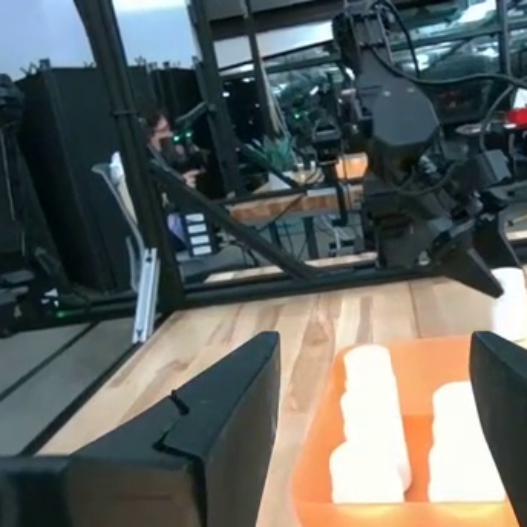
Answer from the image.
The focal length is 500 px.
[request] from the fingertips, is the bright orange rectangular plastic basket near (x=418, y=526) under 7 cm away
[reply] nope
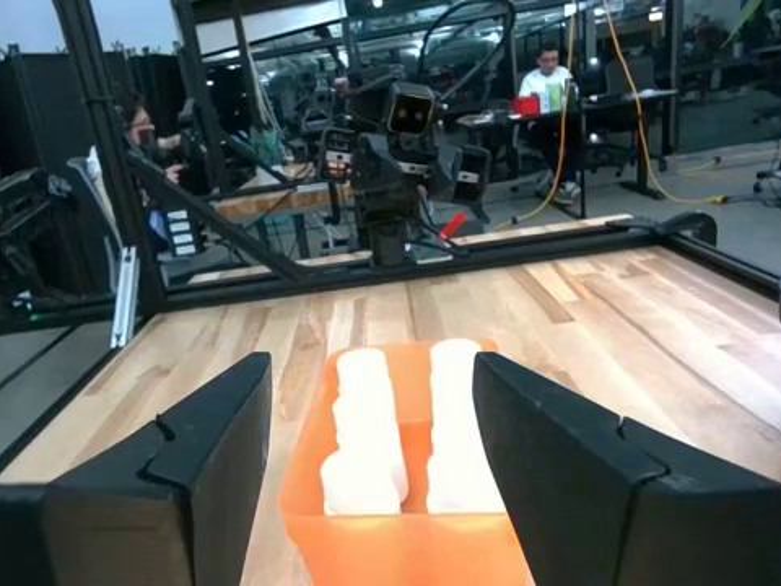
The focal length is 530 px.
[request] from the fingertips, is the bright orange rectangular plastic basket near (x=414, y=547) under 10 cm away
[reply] nope
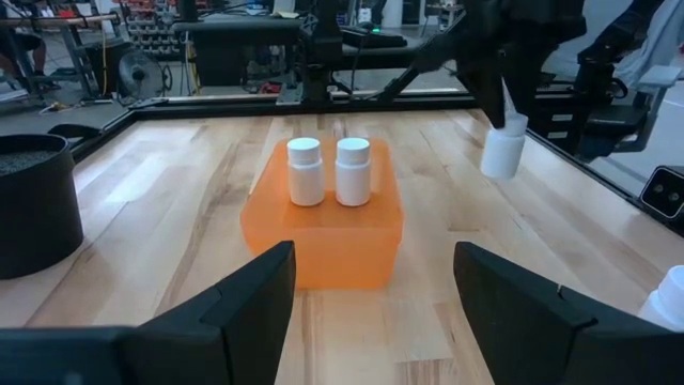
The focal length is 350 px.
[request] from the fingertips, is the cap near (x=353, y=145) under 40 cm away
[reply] yep
